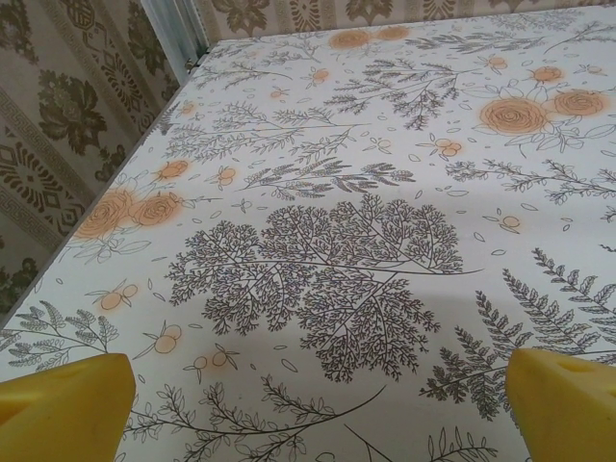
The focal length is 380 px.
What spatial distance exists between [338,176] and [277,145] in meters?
0.058

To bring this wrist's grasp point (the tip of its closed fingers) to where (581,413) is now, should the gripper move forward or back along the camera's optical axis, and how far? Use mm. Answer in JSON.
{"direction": "back", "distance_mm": 26}

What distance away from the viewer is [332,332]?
17.0 centimetres

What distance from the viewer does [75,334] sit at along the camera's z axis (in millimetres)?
194

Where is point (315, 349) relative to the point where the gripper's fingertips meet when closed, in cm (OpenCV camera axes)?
(0.0, 1.8, 7.2)

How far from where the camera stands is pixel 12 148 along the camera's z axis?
10.97 inches

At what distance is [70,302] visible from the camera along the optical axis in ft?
0.683

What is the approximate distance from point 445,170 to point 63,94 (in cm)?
31.5

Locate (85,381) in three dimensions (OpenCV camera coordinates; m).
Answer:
(-0.047, 0.031, 0.077)

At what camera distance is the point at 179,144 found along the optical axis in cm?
29.0

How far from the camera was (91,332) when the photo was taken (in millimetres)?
193

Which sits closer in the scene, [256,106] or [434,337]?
[434,337]

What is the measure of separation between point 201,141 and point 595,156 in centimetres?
25.8

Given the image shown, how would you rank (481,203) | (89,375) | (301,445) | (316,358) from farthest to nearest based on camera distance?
1. (481,203)
2. (316,358)
3. (301,445)
4. (89,375)

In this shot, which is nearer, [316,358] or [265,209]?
[316,358]

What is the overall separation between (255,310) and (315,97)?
18.8cm

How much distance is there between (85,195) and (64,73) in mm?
105

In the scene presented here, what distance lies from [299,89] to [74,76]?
19.8 cm

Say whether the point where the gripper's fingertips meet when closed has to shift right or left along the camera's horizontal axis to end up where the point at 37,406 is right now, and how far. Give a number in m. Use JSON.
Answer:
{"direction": "left", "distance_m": 0.051}

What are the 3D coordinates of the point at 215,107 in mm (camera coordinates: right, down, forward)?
(-82, -106, 318)

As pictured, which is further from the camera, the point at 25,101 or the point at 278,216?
the point at 25,101

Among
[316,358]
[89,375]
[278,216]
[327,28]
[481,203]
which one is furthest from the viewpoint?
[327,28]

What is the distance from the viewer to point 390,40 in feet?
1.115

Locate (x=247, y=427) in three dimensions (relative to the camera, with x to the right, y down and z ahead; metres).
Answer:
(-0.026, 0.079, 0.150)

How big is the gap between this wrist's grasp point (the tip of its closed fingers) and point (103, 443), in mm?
51

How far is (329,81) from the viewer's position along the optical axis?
1.024 feet

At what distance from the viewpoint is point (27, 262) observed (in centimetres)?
29.1
